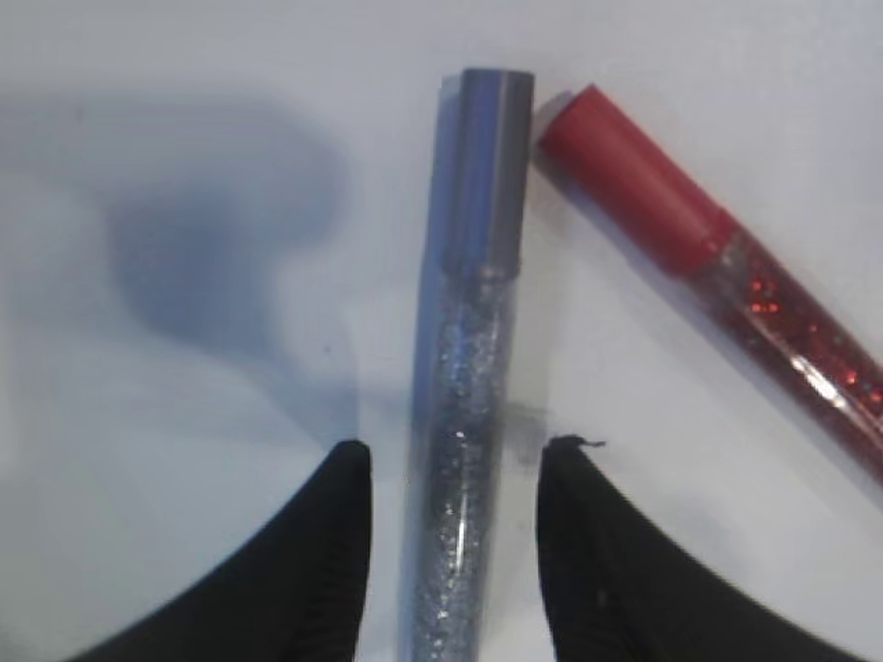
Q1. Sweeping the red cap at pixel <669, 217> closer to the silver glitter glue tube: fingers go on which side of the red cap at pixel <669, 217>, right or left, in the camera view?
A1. right

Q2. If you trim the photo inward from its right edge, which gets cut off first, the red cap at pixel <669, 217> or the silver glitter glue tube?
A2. the red cap

